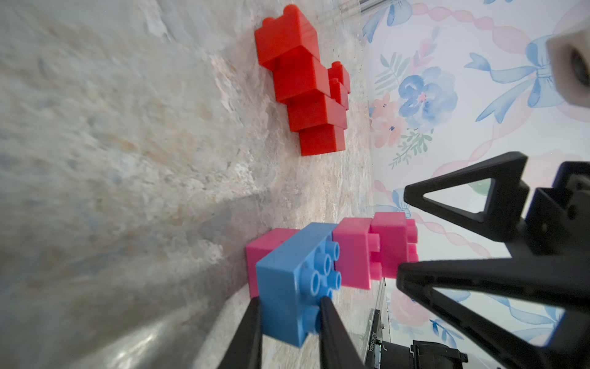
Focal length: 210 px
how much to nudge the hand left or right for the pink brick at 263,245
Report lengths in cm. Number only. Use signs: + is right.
-1.5

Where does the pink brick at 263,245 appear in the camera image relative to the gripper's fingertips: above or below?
above

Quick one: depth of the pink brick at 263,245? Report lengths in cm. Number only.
11.2

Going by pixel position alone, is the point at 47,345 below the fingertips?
yes

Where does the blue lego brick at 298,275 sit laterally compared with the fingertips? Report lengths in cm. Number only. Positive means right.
+0.3

